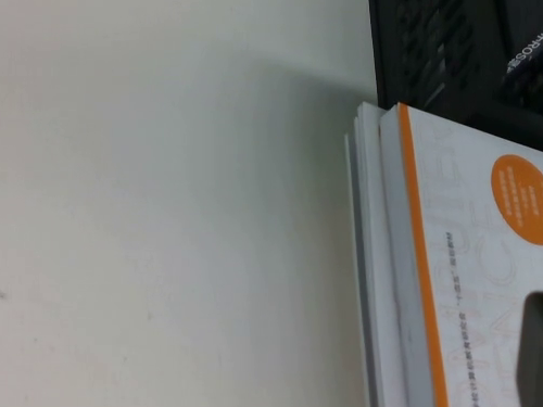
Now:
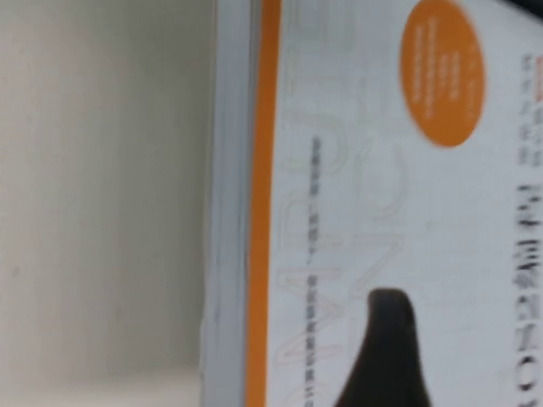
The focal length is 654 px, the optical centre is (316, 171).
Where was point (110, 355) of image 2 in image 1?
[216, 404]
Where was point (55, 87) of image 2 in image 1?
[178, 212]
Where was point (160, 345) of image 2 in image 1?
[255, 403]
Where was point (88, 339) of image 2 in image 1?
[200, 389]
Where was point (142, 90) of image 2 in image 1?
[237, 215]
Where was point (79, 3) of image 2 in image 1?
[193, 160]
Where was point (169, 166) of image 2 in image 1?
[258, 268]
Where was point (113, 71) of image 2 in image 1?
[216, 202]
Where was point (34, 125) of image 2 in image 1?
[163, 236]
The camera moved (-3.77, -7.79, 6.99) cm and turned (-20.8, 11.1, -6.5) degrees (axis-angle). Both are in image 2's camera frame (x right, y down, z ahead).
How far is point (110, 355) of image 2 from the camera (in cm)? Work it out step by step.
In image 1: (216, 404)
Lens distortion: small
Without the rotation = (216, 404) rotated by (20.8, -11.1, 6.5) degrees = (77, 143)
Parallax in y = 143 - 355 = -212 px
Pixels from centre = 143 - 171 = -28 px
Depth = (focal length × move down - pixels from centre × move ahead) / parallax = (654 × (-7.79) - (-28) × 6.99) / (-212) = (-5094.66 - (-195.72)) / (-212) = -4898.94 / (-212) = 23.1 cm
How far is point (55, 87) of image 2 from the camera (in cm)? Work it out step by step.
In image 1: (178, 212)
Lens distortion: small
Without the rotation = (178, 212) rotated by (20.8, -11.1, 6.5) degrees = (36, -64)
Parallax in y = -64 - 87 = -151 px
Pixels from centre = -64 - 171 = -235 px
Depth = (focal length × move down - pixels from centre × move ahead) / parallax = (654 × (-7.79) - (-235) × 6.99) / (-151) = (-5094.66 - (-1642.65)) / (-151) = -3452.01 / (-151) = 22.9 cm
